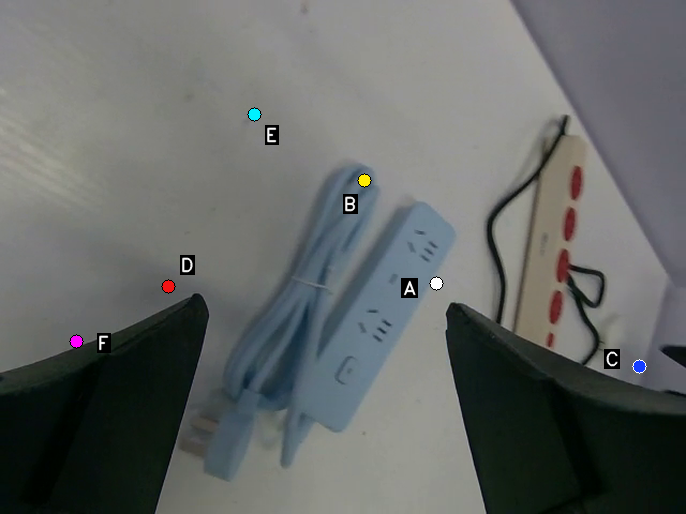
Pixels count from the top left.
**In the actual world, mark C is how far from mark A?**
From mark C to mark A it is 573 mm.

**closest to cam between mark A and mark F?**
In the comparison between mark A and mark F, the closer to the camera is mark F.

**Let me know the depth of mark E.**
The z-distance from the camera to mark E is 253 mm.

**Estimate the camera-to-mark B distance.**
The camera is separated from mark B by 268 mm.

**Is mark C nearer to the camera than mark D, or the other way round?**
Of mark D and mark C, the lower depth value goes to mark D.

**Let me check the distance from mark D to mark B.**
Mark D and mark B sit about 134 mm from each other.

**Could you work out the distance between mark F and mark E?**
The distance of mark F from mark E is about 159 mm.

